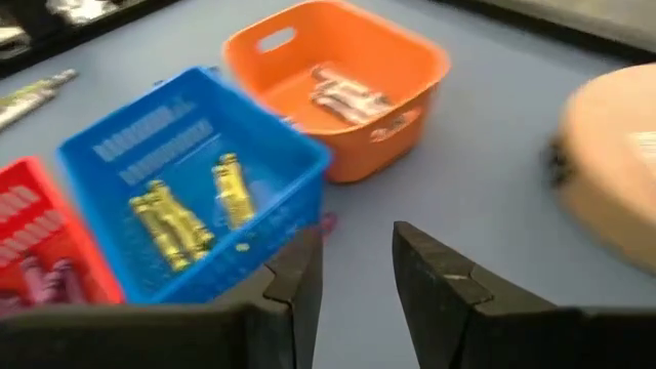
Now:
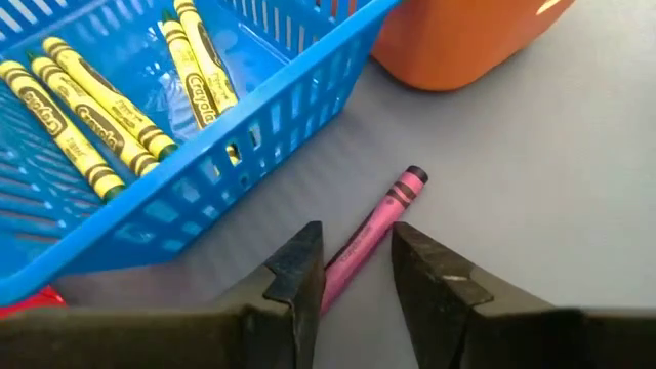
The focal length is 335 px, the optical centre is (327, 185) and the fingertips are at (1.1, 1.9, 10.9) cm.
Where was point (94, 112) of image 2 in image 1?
[171, 222]
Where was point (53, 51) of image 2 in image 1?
[157, 188]
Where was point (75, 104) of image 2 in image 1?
[163, 219]
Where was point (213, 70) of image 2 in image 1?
[244, 197]
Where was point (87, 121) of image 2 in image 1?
[167, 225]
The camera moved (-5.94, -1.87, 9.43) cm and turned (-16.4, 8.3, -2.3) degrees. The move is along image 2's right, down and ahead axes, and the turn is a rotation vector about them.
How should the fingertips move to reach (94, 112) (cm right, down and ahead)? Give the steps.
In image 1: (171, 222)
Lens distortion: small, but the parallax is too slight for a reliable depth
Estimated depth ≈ 11.1 cm
Right of the camera = (x - centre x) × depth / focal length = (94 - 327) × 11.1 / 335 = -7.7 cm
Down from the camera = (y - centre y) × depth / focal length = (112 - 185) × 11.1 / 335 = -2.4 cm
Offset = (right, down, depth) - fingertips = (-7.7, -2.4, 11.1) - (1.1, 1.9, 10.9) = (-8.8, -4.3, 0.2) cm
Is that point where the fingertips would close? no
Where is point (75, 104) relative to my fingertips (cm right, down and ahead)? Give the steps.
In image 1: (163, 219)
Lens distortion: small, but the parallax is too slight for a reliable depth
Estimated depth ≈ 11.3 cm
Right of the camera = (x - centre x) × depth / focal length = (75 - 327) × 11.3 / 335 = -8.5 cm
Down from the camera = (y - centre y) × depth / focal length = (104 - 185) × 11.3 / 335 = -2.7 cm
Offset = (right, down, depth) - fingertips = (-8.5, -2.7, 11.3) - (1.1, 1.9, 10.9) = (-9.6, -4.6, 0.4) cm
Is that point where the fingertips would close? no
